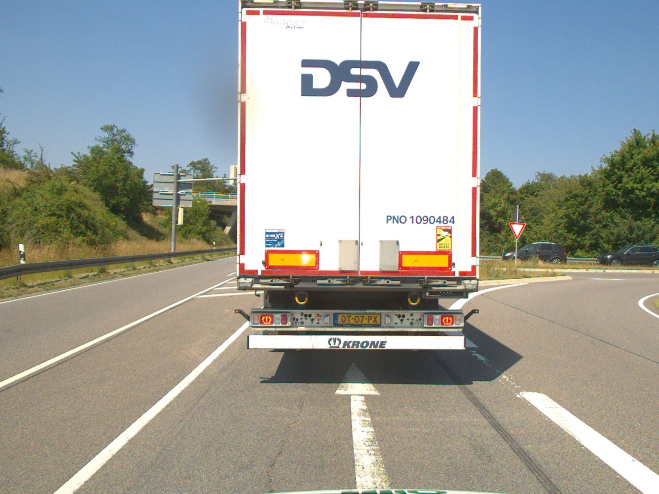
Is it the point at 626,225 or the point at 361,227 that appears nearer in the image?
the point at 361,227

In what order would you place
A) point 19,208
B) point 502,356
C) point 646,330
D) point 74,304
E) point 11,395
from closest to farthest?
1. point 11,395
2. point 502,356
3. point 646,330
4. point 74,304
5. point 19,208

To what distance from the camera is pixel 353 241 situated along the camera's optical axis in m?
7.23

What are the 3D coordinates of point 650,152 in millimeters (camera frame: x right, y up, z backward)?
(24630, 6926, -49927)

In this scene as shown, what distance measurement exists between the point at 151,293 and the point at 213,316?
20.3 feet

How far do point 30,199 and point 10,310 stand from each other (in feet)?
76.3

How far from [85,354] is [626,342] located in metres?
8.19

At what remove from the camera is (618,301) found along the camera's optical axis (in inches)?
774

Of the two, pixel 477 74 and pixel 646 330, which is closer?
pixel 477 74

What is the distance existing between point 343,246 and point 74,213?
101 ft

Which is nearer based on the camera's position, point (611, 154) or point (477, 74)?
point (477, 74)

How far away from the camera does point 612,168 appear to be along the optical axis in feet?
174

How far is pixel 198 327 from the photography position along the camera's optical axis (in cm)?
1205

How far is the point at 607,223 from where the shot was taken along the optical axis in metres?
53.2

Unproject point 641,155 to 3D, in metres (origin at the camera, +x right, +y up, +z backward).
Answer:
(23.93, 6.71, -50.02)

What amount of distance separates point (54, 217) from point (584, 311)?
2769 cm

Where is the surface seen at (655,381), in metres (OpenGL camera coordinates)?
(3.74, -1.47, -7.47)

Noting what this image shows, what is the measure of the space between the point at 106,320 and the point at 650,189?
47.9 meters

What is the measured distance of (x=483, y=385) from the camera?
22.6 ft

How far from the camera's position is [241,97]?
690 cm

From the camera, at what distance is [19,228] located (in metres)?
33.7

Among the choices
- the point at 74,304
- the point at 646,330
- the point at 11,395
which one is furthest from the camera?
the point at 74,304

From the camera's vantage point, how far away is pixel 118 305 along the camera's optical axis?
51.8ft
